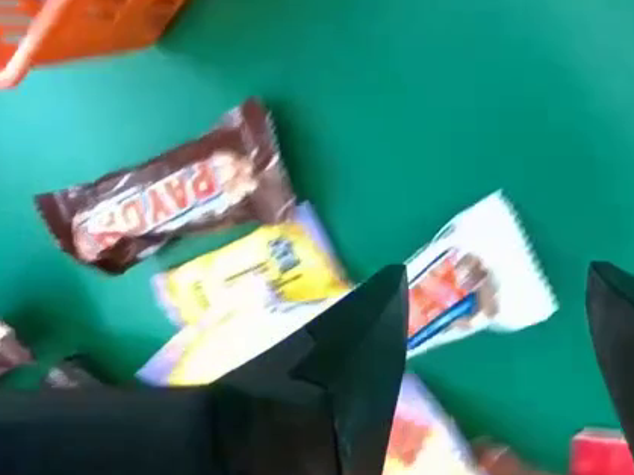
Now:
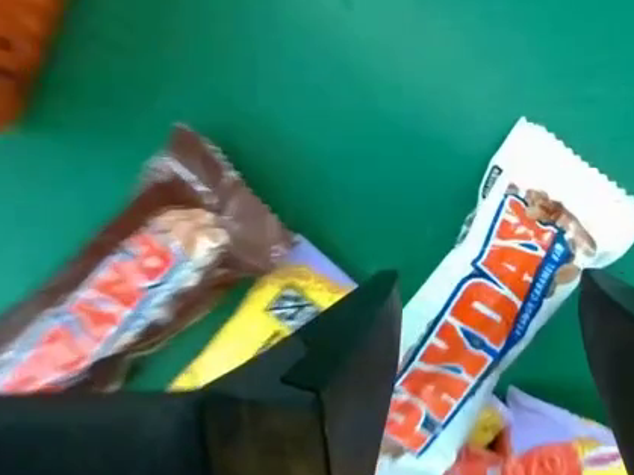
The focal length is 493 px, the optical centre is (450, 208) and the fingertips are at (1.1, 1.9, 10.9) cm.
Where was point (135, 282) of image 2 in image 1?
[189, 193]
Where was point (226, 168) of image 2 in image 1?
[270, 140]
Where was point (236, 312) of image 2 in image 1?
[243, 238]
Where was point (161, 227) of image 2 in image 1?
[217, 164]
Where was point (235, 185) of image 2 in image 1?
[272, 157]
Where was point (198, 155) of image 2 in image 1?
[256, 123]
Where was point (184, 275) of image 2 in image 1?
[218, 204]
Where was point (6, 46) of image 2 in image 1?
out of view
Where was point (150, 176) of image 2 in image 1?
[223, 124]
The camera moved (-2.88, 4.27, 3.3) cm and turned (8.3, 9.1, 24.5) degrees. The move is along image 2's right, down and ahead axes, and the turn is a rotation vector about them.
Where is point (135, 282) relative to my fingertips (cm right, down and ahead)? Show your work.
Same point in image 1: (189, 193)
Lens distortion: small
Corrected for the turn = (189, 193) rotated by (-8.3, -9.1, -24.5) degrees = (109, 407)
Parallax in y = 407 - 282 = 125 px
Pixels from centre = 407 - 208 = 199 px
Depth = (focal length · move down - pixels from centre · move ahead) / parallax = (493 · 4.27 - 199 · 3.3) / 125 = (2105.11 - 656.7) / 125 = 1448.41 / 125 = 11.6 cm
Right of the camera = (x - centre x) · depth / focal length = (135 - 450) · 11.6 / 493 = -7.4 cm
Down from the camera = (y - centre y) · depth / focal length = (282 - 208) · 11.6 / 493 = 1.7 cm
Offset = (right, down, depth) - fingertips = (-7.4, 1.7, 11.6) - (1.1, 1.9, 10.9) = (-8.5, -0.2, 0.7) cm
Between the fingers? no
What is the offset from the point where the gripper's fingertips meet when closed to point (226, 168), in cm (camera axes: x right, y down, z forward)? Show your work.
Same point in image 1: (270, 140)
Lens distortion: small
Corrected for the turn = (270, 140) rotated by (-8.3, -9.1, -24.5) degrees = (179, 312)
Parallax in y = 312 - 168 = 144 px
Pixels from centre = 312 - 208 = 104 px
Depth = (focal length · move down - pixels from centre · move ahead) / parallax = (493 · 4.27 - 104 · 3.3) / 144 = (2105.11 - 343.2) / 144 = 1761.91 / 144 = 12.2 cm
Right of the camera = (x - centre x) · depth / focal length = (226 - 450) · 12.2 / 493 = -5.5 cm
Down from the camera = (y - centre y) · depth / focal length = (168 - 208) · 12.2 / 493 = -1.0 cm
Offset = (right, down, depth) - fingertips = (-5.5, -1.0, 12.2) - (1.1, 1.9, 10.9) = (-6.6, -2.9, 1.3) cm
Between the fingers? no
